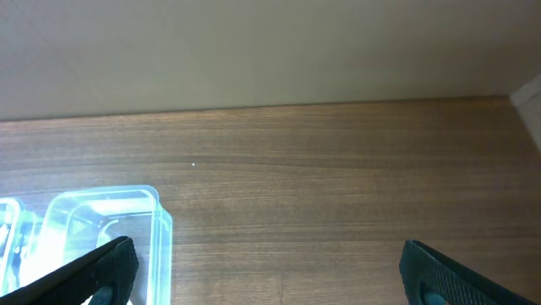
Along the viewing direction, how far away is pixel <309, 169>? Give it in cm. 46.4 cm
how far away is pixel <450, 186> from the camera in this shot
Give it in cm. 45.9 cm
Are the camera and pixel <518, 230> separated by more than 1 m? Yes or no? no
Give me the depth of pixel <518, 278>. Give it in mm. 402 mm
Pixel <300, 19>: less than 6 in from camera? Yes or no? no
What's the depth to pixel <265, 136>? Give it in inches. 19.2 in
